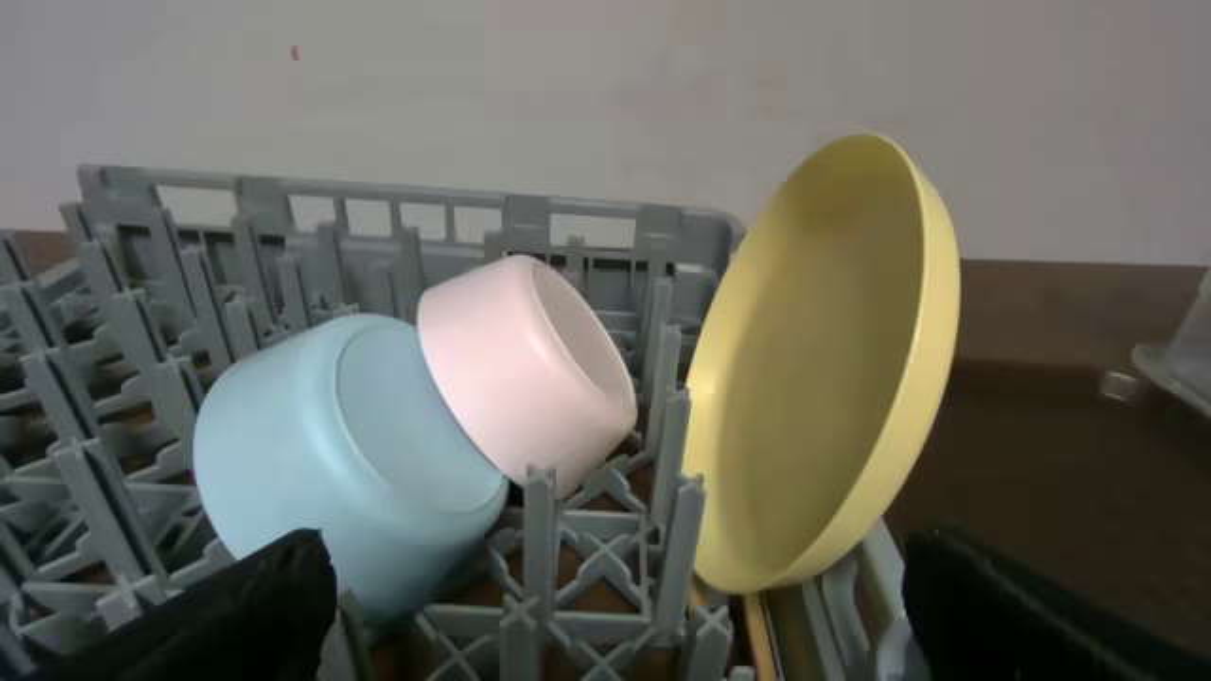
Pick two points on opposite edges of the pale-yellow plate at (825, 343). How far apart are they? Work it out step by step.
True size ≈ 16.3 cm
Edges: (749, 590), (891, 143)
Size in the image = sqrt((891 - 749)^2 + (590 - 143)^2) = 469 px
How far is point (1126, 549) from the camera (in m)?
0.32
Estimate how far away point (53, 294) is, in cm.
43.6
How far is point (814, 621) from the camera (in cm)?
21.7
